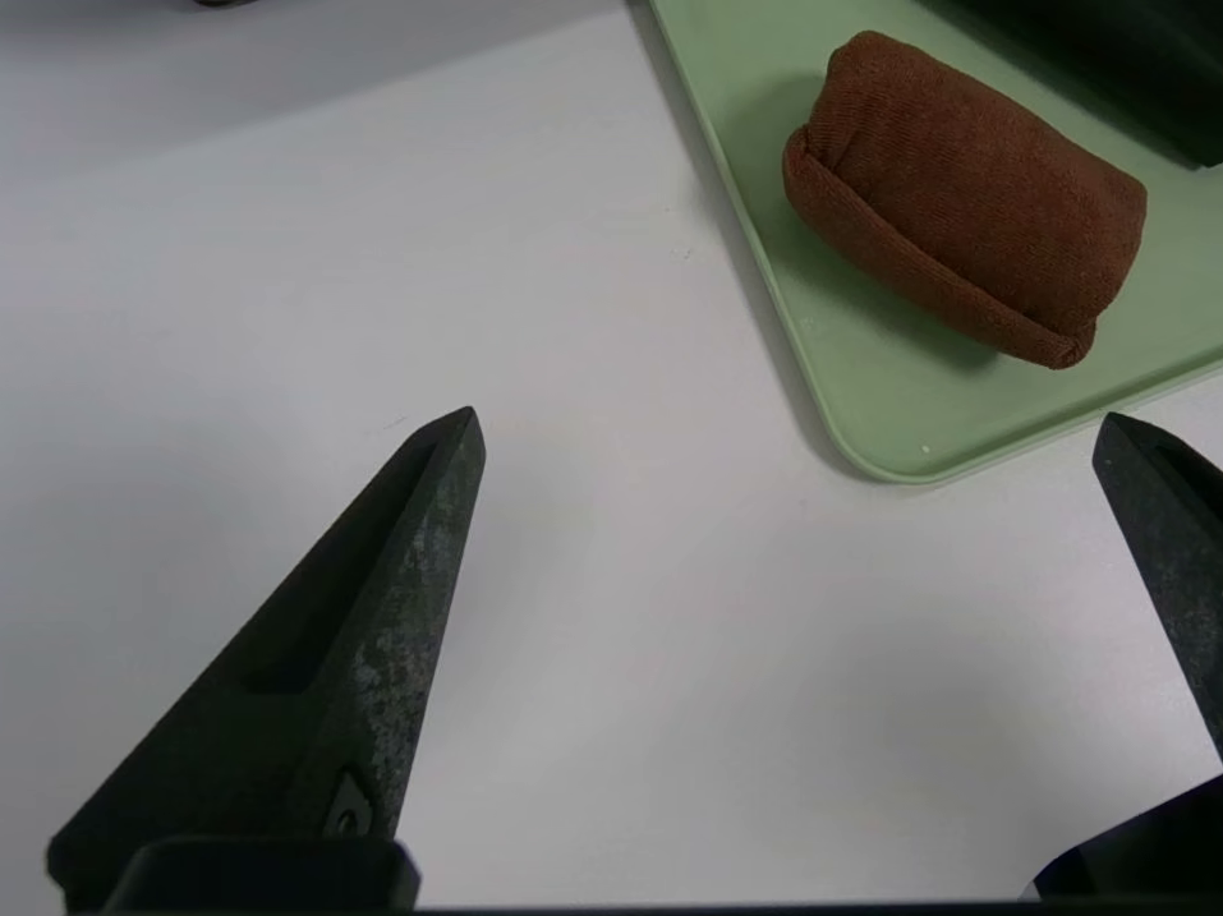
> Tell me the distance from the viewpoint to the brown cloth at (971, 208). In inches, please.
10.3 in
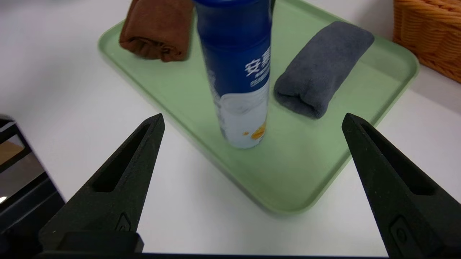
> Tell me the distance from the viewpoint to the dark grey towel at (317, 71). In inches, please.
9.6 in
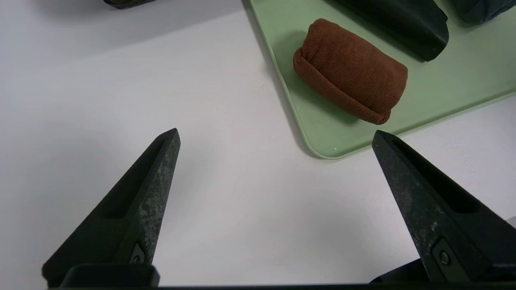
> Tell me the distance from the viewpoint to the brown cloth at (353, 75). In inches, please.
10.4 in
